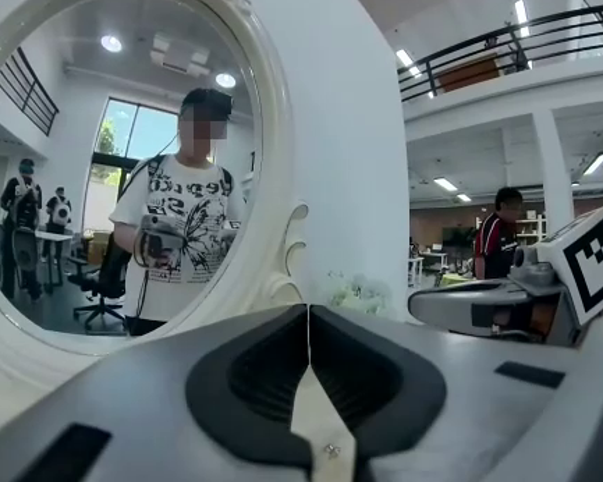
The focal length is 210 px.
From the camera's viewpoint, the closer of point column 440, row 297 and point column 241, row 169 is point column 440, row 297.
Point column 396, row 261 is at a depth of 27.4 inches.
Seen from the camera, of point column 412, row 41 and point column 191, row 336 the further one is point column 412, row 41.
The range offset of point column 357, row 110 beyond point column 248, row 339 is 16.6 inches.
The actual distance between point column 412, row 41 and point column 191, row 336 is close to 192.2 inches.
